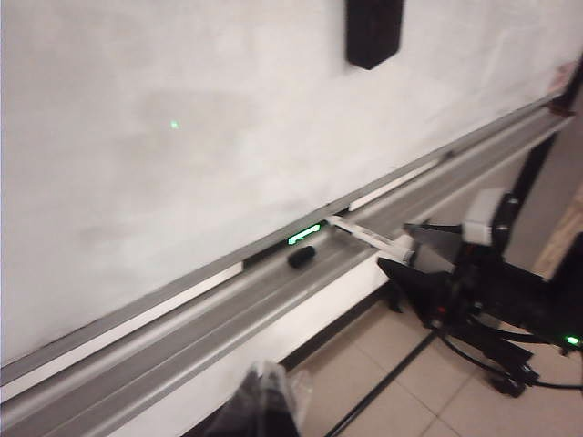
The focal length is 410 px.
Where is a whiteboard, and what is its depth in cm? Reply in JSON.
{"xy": [175, 129], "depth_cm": 30.1}
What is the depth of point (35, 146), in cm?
24.0
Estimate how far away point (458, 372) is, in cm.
148.2
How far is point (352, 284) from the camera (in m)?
1.415
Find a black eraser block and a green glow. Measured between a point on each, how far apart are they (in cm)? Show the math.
Black eraser block: at (301, 257), depth ≈ 47.7 cm
Green glow: at (292, 240), depth ≈ 49.3 cm
Gap across the image ≈ 2.1 cm
Depth gap = 49.3 − 47.7 = 1.6 cm
Straight-line distance = √(gap across the image² + depth gap²) = √(2.1² + 1.6²) = 2.6 cm
